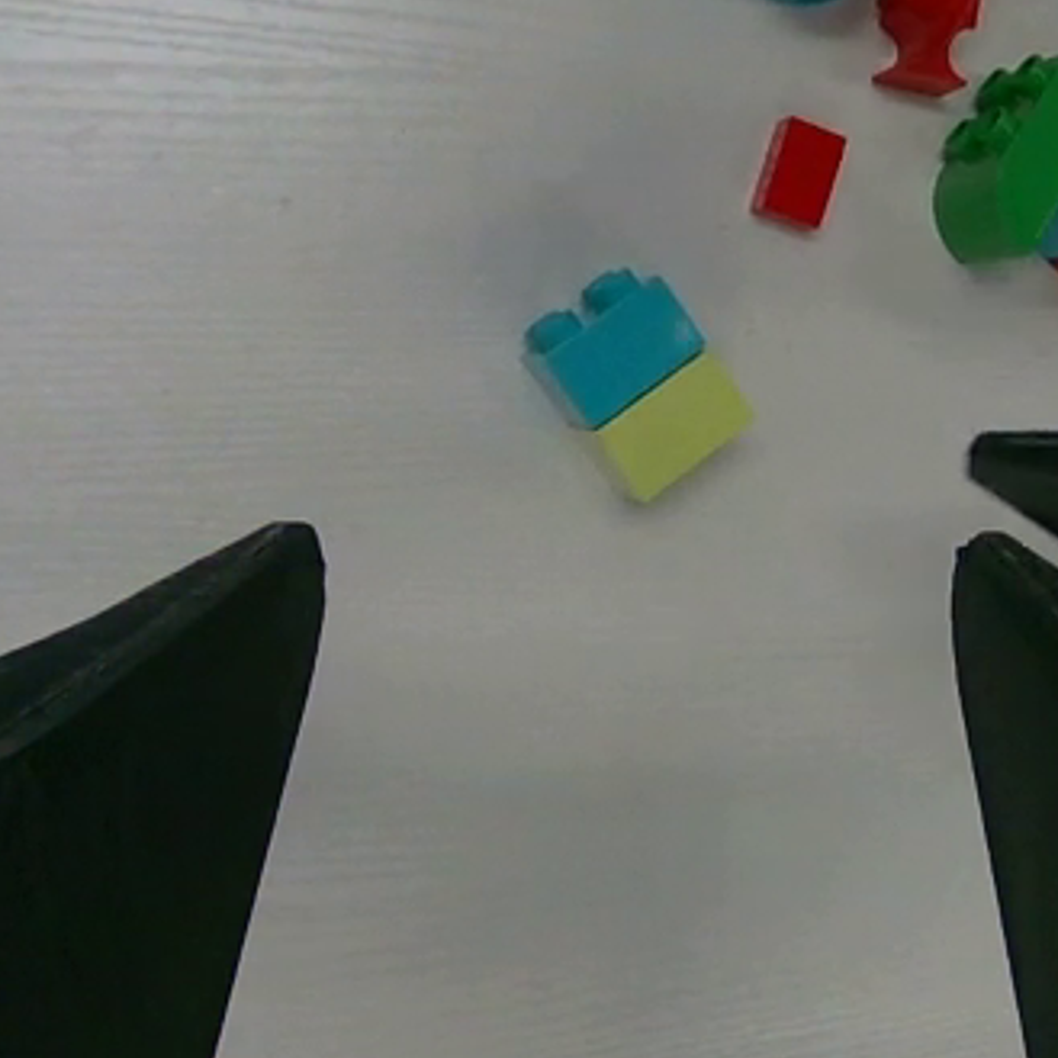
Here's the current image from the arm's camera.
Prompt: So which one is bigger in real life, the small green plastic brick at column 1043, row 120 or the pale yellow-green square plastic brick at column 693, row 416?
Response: small green plastic brick

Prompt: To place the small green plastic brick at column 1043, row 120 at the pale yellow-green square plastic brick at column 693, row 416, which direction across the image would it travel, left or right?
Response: left

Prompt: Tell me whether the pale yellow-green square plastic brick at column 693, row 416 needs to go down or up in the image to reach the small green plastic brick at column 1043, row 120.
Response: up

